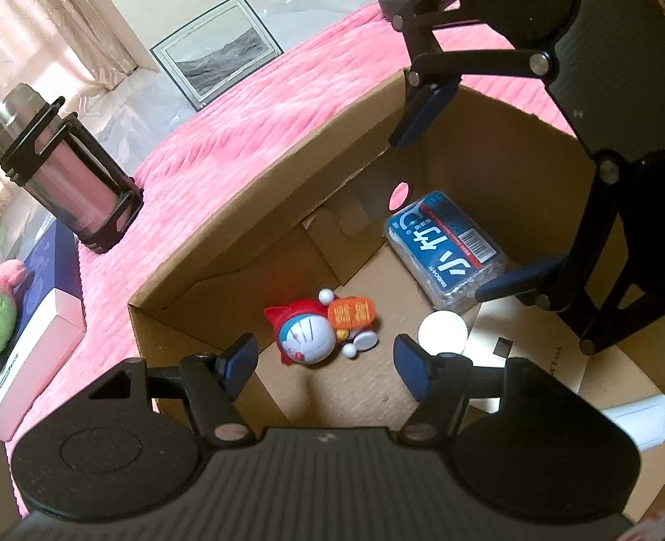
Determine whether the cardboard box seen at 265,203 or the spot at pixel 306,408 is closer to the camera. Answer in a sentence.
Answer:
The cardboard box seen at 265,203 sits closer.
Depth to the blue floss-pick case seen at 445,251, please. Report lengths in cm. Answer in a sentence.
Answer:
The camera is 20.2 centimeters from the blue floss-pick case seen at 445,251.
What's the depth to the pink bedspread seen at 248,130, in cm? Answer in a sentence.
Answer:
That's 38.6 centimeters.
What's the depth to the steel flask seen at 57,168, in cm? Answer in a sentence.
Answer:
The depth is 29.3 centimeters.
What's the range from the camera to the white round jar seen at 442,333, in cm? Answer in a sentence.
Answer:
That's 18.5 centimeters.
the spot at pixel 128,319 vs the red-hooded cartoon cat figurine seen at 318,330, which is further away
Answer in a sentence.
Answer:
The spot at pixel 128,319 is deeper.
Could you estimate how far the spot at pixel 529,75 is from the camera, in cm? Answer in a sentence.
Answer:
Its depth is about 7.7 centimeters.
